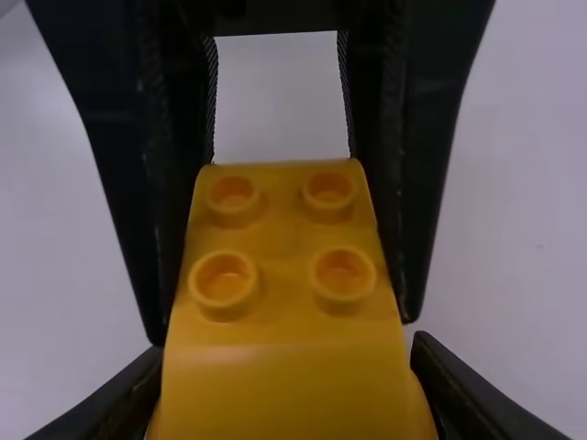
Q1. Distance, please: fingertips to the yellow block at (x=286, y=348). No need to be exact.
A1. 4 cm

